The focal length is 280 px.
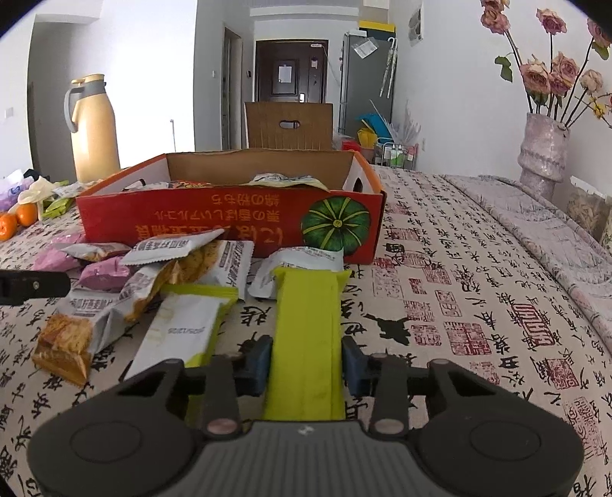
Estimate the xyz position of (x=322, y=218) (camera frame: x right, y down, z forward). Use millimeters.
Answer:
(13, -49, 237)

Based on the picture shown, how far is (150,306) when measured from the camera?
0.631 ft

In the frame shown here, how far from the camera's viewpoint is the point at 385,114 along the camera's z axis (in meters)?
2.610

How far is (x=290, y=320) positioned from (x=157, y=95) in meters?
3.143

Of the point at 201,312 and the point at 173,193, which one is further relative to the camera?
the point at 173,193

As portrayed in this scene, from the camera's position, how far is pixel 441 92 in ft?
4.297

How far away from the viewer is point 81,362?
0.136 meters

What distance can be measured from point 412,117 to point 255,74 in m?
3.243

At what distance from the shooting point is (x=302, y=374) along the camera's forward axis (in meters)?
0.116

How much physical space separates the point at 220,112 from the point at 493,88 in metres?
3.133

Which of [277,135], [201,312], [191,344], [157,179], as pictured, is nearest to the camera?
[191,344]

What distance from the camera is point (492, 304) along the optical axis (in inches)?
8.53

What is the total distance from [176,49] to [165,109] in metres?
0.671

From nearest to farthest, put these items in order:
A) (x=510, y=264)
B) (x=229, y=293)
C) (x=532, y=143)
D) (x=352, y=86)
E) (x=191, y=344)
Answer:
(x=191, y=344), (x=229, y=293), (x=510, y=264), (x=532, y=143), (x=352, y=86)

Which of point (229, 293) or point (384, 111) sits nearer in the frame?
point (229, 293)

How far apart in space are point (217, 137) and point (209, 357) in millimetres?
3567

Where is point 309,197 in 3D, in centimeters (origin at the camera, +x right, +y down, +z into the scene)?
(0.2, -6.4, 22.6)

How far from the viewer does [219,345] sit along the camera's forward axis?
175 millimetres

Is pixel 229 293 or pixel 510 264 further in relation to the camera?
pixel 510 264

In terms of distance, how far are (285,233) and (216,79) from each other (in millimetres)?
3447

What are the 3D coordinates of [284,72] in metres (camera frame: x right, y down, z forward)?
(-0.372, -3.323, 3.777)

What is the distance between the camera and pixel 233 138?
3573 millimetres

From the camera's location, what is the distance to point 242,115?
3.631 meters
